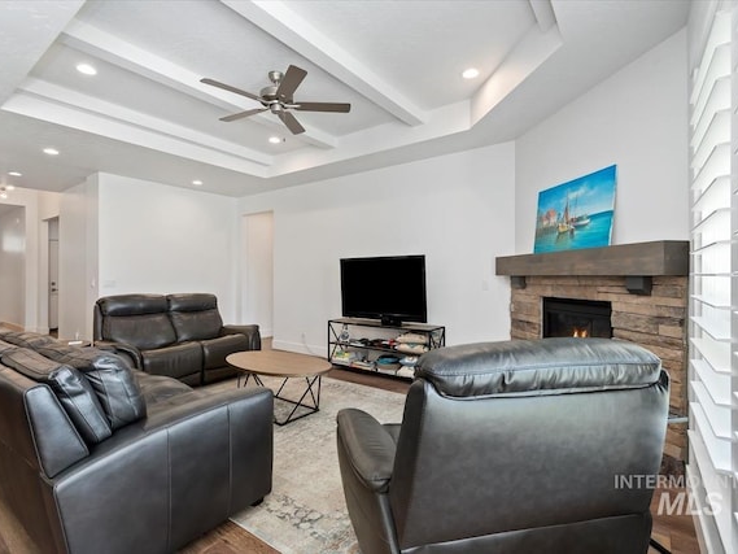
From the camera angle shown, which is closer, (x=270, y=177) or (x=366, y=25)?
(x=366, y=25)

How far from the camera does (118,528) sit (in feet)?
4.48

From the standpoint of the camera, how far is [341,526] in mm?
1826

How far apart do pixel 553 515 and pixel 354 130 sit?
4158 mm

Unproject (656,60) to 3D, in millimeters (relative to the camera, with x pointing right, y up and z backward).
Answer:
(1746, 1317, -2381)

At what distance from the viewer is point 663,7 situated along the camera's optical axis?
6.76 feet

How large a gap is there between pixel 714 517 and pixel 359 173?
4.61 meters

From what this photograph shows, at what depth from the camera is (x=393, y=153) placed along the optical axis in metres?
4.41

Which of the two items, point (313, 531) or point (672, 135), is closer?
point (313, 531)

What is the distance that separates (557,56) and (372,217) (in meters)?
2.90

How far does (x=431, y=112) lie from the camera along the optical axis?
3.92 m

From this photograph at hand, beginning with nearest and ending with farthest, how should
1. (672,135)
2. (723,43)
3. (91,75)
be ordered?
1. (723,43)
2. (672,135)
3. (91,75)

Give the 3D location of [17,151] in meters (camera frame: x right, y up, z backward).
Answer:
(-3.94, 1.41, -4.20)

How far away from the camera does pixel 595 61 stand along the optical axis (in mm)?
2564

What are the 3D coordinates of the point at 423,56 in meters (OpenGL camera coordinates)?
(0.41, 1.68, -2.95)

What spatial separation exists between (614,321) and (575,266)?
0.44m

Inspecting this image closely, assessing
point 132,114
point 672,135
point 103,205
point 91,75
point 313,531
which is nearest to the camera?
point 313,531

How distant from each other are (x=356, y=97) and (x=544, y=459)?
3444 mm

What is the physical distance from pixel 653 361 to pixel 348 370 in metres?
3.94

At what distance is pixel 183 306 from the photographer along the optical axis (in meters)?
4.56

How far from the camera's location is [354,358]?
4798 millimetres

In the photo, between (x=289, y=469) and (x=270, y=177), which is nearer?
(x=289, y=469)

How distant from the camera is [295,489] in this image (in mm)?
2123
